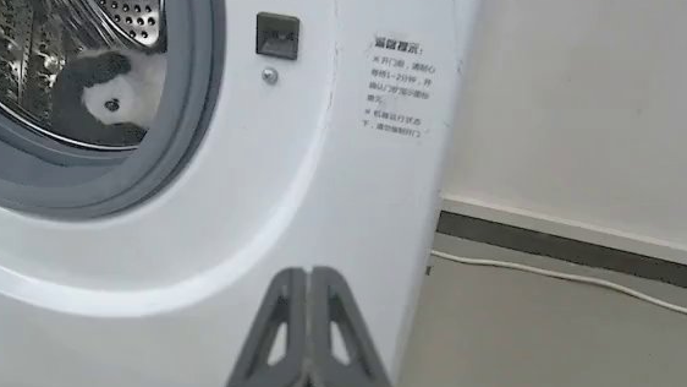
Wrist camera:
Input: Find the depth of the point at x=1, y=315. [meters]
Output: 0.494 meters
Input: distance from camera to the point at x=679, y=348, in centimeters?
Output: 81.3 centimeters
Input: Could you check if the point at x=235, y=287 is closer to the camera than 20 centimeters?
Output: No
